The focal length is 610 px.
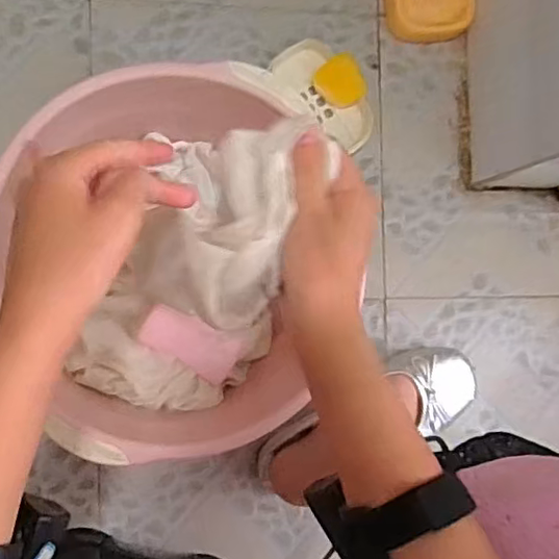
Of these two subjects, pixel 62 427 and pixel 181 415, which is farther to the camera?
pixel 181 415

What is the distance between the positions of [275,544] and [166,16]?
542 millimetres

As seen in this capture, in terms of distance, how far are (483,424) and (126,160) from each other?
50.1 centimetres

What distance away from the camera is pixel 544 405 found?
704mm

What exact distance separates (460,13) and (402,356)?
0.36m

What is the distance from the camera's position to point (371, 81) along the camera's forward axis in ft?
2.22

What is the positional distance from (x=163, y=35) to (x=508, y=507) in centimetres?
51.1

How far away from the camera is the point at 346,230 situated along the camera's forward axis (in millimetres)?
360

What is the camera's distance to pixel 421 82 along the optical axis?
0.69 meters

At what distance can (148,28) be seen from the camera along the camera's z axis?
2.006ft

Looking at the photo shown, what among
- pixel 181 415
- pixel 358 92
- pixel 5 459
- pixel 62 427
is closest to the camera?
pixel 5 459

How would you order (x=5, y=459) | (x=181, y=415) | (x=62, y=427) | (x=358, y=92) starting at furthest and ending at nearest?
(x=358, y=92)
(x=181, y=415)
(x=62, y=427)
(x=5, y=459)

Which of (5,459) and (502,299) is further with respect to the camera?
(502,299)

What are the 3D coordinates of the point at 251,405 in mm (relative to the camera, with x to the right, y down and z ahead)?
(-27, 112, 537)

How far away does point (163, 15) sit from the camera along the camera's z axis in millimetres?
616

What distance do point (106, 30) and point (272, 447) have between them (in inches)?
17.23

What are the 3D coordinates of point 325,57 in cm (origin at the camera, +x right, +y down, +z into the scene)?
(4.2, -22.3, 65.2)

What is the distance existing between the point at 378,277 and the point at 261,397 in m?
0.20

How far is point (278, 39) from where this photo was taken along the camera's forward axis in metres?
0.65

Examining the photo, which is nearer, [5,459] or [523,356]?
[5,459]

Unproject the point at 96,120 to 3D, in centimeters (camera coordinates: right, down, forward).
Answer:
(-16.9, -14.5, 54.8)

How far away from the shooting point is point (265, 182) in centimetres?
36.2

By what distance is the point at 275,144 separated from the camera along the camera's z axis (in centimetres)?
36.2
